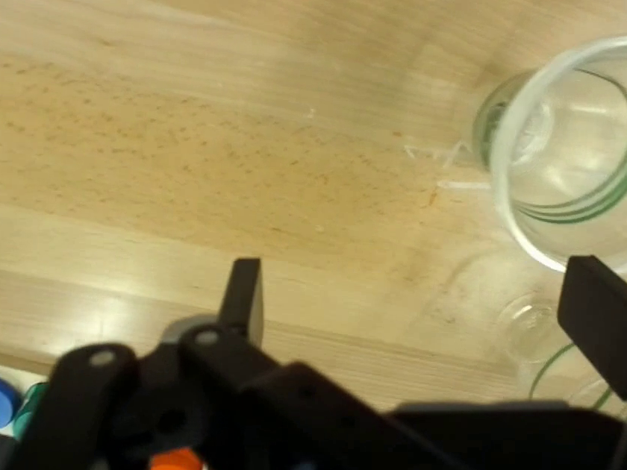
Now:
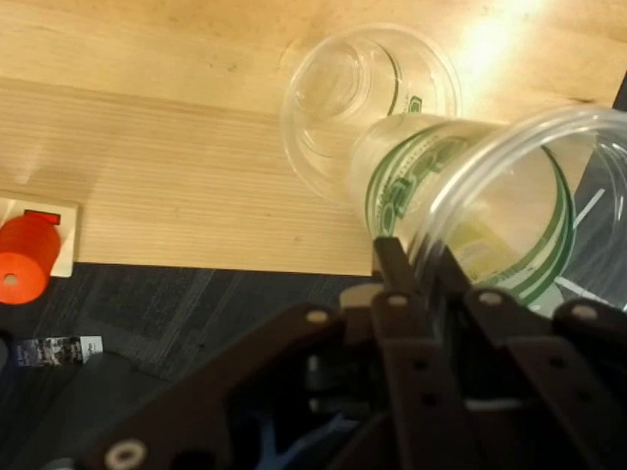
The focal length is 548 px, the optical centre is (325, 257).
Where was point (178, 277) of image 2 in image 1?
hidden
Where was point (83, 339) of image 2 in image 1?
hidden
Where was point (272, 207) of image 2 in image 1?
hidden
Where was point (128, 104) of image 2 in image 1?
[349, 344]
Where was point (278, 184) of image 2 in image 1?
hidden
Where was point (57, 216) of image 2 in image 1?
hidden
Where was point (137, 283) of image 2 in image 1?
hidden
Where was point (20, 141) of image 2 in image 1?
hidden
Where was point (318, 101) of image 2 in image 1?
[526, 354]
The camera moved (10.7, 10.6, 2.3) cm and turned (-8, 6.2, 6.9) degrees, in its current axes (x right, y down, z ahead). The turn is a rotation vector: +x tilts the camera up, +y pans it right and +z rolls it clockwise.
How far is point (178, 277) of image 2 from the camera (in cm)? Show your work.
Same point in image 1: hidden, so can't triangulate
Depth ≈ 142.3 cm
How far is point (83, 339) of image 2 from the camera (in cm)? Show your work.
Same point in image 1: hidden, so can't triangulate
Depth ≈ 144.9 cm
